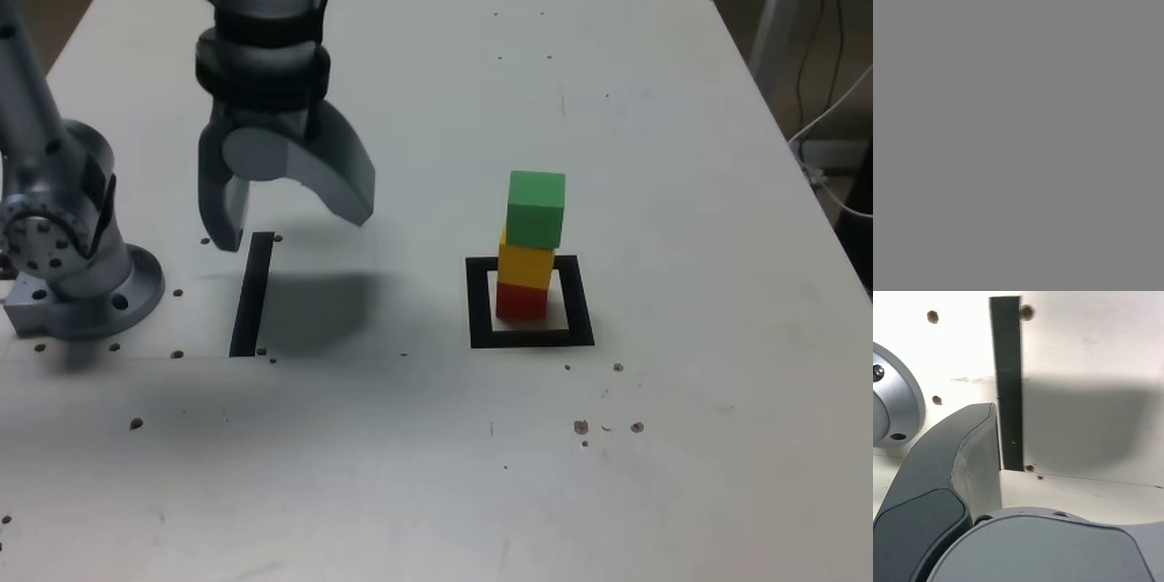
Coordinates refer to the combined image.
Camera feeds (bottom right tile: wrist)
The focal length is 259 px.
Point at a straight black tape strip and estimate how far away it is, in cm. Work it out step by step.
Location: (1007, 376)
Endpoints: (996, 384), (1022, 383)
Apparent span = √((1022 − 996)² + (384 − 383)²) = 26 px
Physical span ≈ 1.9 cm
Distance from the camera = focal length × physical span ÷ apparent span = 259 × 1.9 ÷ 26 = 18.9 cm
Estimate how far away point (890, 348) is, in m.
0.20
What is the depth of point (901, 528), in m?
0.07
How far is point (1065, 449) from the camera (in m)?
0.22
